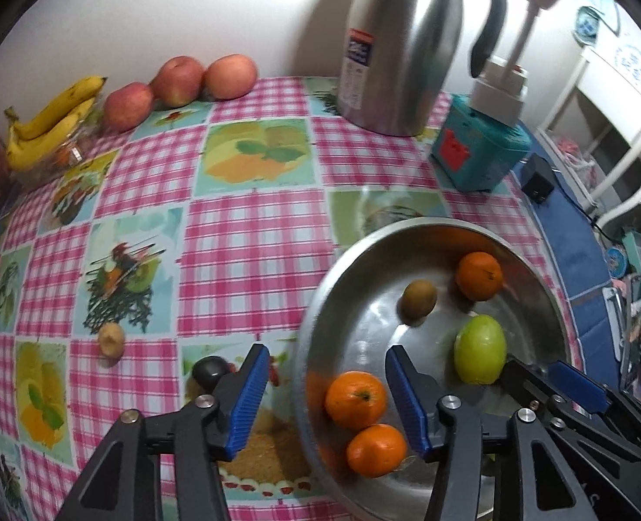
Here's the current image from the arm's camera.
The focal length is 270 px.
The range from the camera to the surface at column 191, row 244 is 0.201 meters.
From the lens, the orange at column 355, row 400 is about 0.133 meters away.
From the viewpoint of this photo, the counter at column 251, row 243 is 0.205 meters away.
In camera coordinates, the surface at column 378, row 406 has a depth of 0.134 meters.
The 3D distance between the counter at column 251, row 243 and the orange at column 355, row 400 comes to 0.138 meters.
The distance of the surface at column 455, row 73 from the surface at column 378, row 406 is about 0.520 meters.
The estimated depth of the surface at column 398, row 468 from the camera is 0.136 meters.
